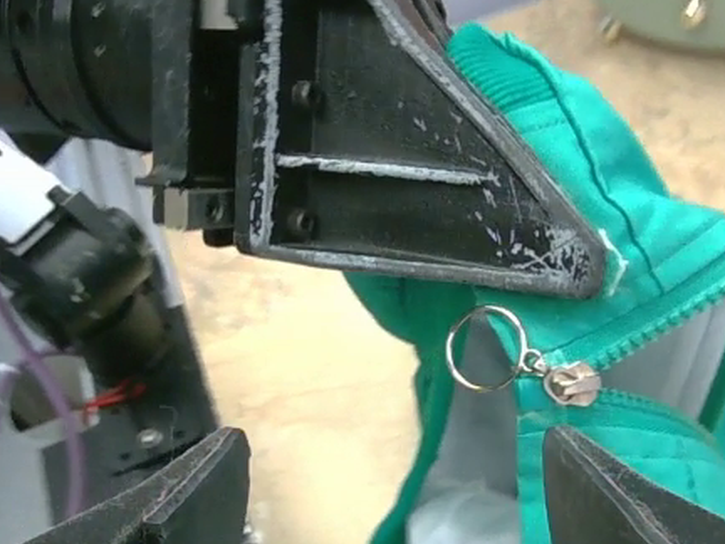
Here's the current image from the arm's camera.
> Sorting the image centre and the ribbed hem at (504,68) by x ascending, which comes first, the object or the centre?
the centre
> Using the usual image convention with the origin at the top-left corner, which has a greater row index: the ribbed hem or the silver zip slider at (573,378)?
the silver zip slider
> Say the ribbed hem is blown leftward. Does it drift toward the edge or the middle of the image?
the middle
